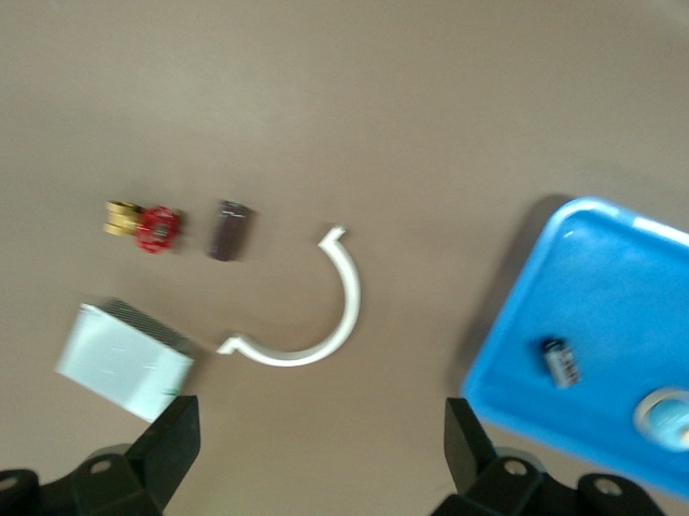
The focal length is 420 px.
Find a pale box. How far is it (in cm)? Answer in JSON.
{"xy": [124, 360], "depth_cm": 47.1}
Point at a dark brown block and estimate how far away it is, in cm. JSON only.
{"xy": [228, 229], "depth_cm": 44.1}
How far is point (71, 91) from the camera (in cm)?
44.7
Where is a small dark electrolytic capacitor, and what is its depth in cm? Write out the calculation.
Pixel: (560, 361)
Edge pixels: (549, 339), (572, 385)
Size in the image = √((572 - 549)² + (385 - 339)²) = 51 px
Real size ≈ 5.5 cm
Depth = focal length × real size / size in the image = 420 × 5.5 / 51 = 45.3 cm
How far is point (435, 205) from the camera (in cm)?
44.6
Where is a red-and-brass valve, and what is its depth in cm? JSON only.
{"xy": [144, 226], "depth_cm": 42.8}
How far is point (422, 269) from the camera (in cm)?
46.1
